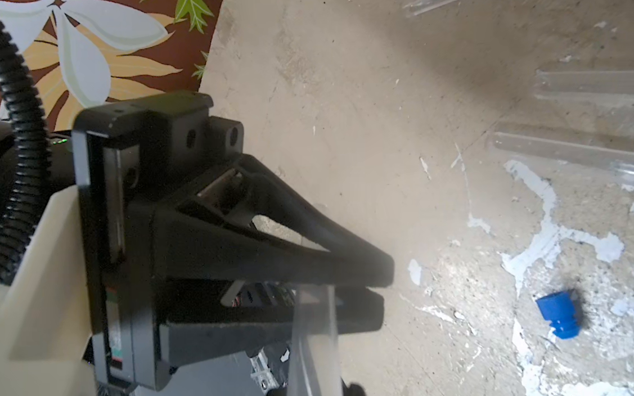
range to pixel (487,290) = 0.242 meters
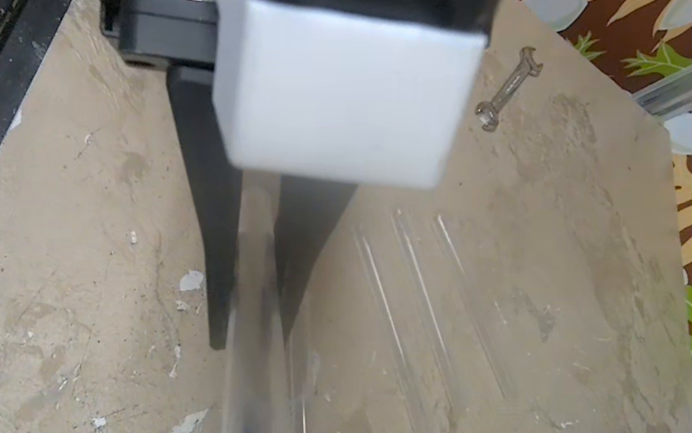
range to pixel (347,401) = 0.376 meters
